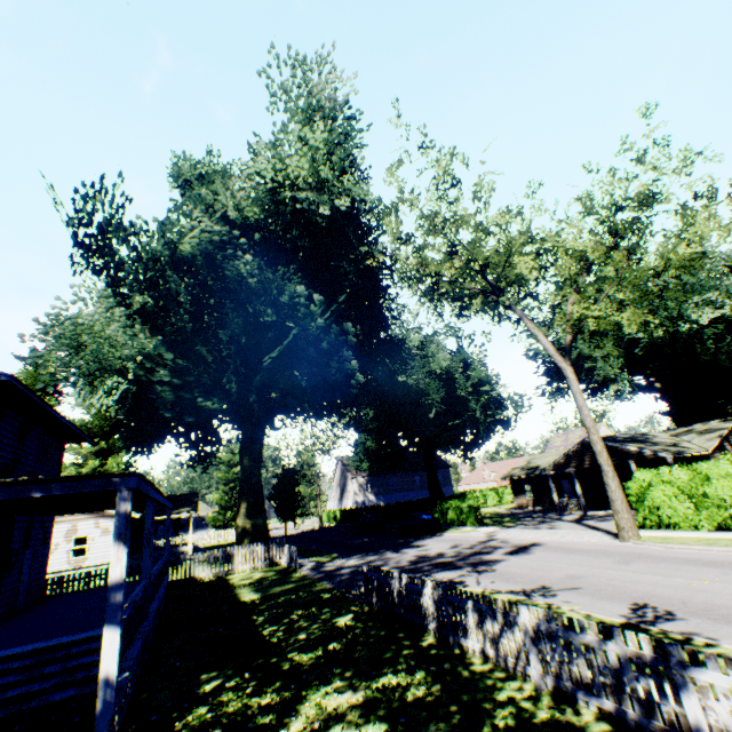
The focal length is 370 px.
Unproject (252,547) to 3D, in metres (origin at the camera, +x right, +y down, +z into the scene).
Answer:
(-7.49, 11.93, 24.09)

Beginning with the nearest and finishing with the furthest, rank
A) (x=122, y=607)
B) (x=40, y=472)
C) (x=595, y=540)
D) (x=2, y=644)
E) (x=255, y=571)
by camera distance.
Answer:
(x=122, y=607) < (x=2, y=644) < (x=40, y=472) < (x=595, y=540) < (x=255, y=571)

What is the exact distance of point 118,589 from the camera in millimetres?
6348

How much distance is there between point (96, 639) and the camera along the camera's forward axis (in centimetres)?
966

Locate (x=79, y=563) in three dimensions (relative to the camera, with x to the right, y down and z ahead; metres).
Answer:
(-21.31, 14.67, 27.22)

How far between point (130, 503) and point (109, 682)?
107 inches

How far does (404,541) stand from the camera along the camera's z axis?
91.6 feet

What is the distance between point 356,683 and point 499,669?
288 centimetres

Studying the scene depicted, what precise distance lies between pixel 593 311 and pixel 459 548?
15.5m

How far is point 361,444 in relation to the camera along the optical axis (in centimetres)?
5738

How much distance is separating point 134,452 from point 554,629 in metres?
31.8

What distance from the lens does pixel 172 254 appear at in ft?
52.9

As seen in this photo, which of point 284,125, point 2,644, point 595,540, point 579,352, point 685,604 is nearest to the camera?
point 685,604

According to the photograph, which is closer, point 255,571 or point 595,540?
point 595,540

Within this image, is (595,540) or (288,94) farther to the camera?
(288,94)

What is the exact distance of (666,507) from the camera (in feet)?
60.3

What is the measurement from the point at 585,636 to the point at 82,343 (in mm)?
26243

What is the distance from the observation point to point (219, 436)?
33156mm

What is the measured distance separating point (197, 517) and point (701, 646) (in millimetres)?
68487

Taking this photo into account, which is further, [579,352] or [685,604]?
[579,352]

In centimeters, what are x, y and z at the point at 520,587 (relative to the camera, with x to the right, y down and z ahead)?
(529, 755, 1249)

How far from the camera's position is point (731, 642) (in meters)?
7.15

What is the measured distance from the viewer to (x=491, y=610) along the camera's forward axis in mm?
7457
